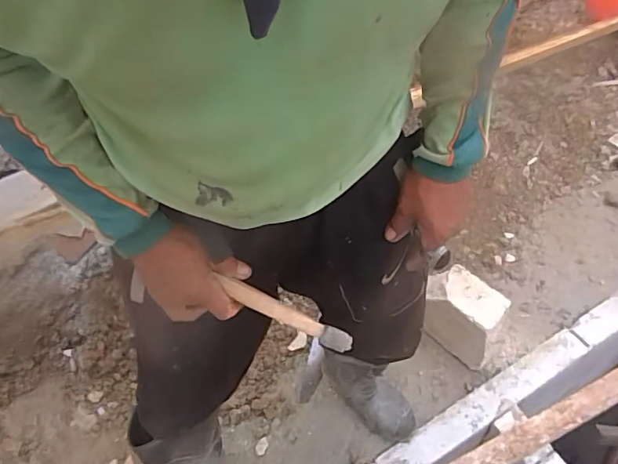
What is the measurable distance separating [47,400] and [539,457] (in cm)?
112.0

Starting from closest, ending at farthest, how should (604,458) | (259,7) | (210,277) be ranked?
(259,7) → (210,277) → (604,458)

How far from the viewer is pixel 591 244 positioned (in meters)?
1.38

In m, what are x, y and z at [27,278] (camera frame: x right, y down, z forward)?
(-0.659, 0.109, 1.158)

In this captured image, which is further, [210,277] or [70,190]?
[210,277]

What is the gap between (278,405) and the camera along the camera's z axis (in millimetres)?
1178

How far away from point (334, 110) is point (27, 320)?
1.07 metres

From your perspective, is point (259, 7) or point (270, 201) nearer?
point (259, 7)

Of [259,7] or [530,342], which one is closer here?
[259,7]

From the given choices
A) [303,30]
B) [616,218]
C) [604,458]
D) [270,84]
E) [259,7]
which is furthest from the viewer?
[604,458]

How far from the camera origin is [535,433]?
3.463 feet

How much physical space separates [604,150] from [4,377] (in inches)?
71.37

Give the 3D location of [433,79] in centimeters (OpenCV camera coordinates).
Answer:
(12.3, -15.1, 48.9)

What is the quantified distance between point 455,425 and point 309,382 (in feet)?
1.14

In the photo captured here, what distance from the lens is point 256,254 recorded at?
577 mm

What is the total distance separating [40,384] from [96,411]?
150 millimetres

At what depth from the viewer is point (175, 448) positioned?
0.85m

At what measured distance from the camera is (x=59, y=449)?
1138 mm

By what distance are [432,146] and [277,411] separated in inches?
33.68

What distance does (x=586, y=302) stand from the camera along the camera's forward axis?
127.4 centimetres

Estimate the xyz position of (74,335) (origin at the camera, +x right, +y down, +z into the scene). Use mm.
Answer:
(-562, 247, 1183)

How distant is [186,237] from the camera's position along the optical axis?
20.82 inches

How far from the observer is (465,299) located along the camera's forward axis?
3.576ft
